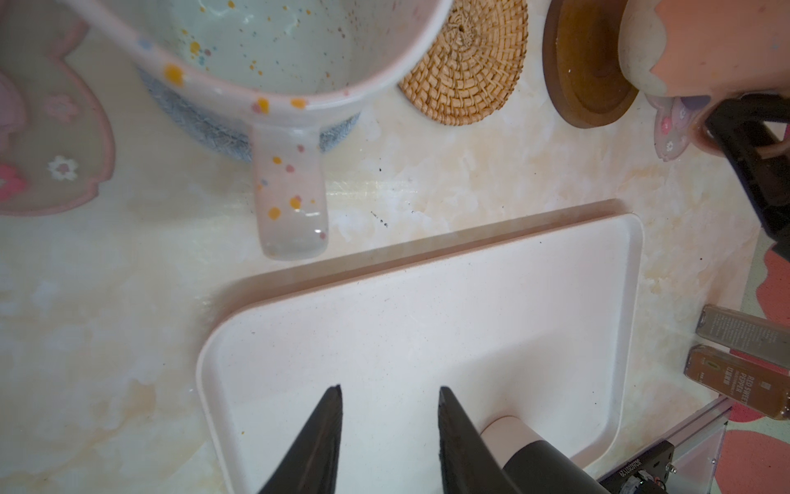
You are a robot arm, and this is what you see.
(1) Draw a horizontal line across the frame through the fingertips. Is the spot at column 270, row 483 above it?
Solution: No
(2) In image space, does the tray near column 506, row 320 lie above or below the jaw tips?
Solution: Above
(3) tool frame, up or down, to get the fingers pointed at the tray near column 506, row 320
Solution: down
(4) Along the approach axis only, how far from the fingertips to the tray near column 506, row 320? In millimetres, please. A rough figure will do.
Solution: 119
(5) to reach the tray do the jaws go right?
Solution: Yes
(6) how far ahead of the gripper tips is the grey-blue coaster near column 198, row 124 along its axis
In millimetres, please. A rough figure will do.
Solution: 76
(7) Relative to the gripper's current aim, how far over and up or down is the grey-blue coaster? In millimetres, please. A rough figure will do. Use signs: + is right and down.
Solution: [-89, -76]
